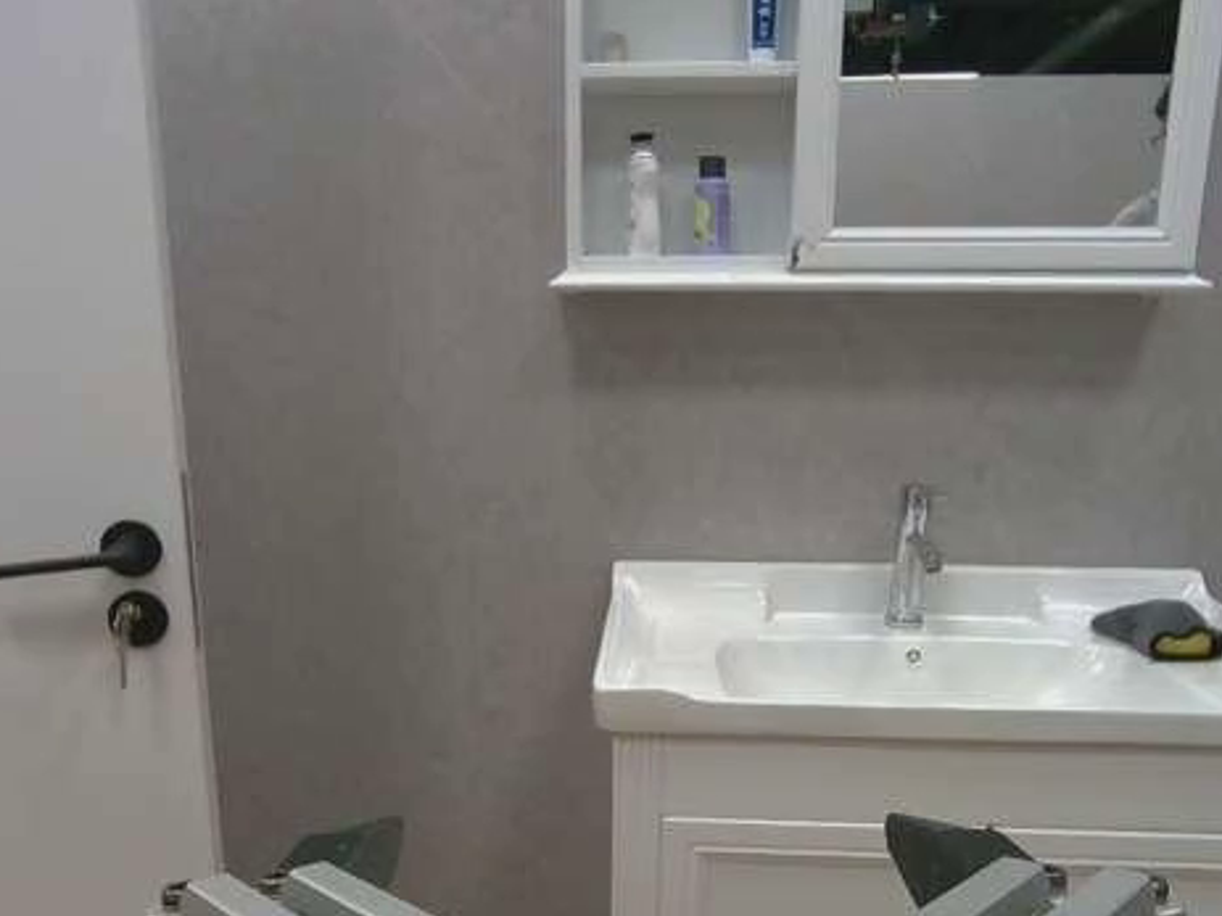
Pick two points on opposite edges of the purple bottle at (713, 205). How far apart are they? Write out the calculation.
Physical span ≈ 11.7 cm
Opposite edges: (713, 157), (713, 252)
Span in pixels = 252 - 157 = 95 px
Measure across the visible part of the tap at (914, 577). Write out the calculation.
Physical span ≈ 18.8 cm
Opposite edges: (908, 626), (927, 488)
Span in pixels = sqrt((927 - 908)^2 + (626 - 488)^2) = 139 px
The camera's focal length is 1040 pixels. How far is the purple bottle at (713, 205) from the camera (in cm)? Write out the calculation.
Depth = focal length * physical span / span in pixels = 1040 * 11.7 / 95 = 128.1 cm
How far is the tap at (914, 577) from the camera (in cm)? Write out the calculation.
Depth = focal length * physical span / span in pixels = 1040 * 18.8 / 139 = 140.7 cm
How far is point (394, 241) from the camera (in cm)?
139.6
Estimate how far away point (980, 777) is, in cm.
103.4
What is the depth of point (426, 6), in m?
1.323
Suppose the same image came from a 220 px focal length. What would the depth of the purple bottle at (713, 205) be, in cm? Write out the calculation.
Depth = focal length * physical span / span in pixels = 220 * 11.7 / 95 = 27.1 cm
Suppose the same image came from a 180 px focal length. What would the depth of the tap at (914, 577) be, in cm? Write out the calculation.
Depth = focal length * physical span / span in pixels = 180 * 18.8 / 139 = 24.3 cm
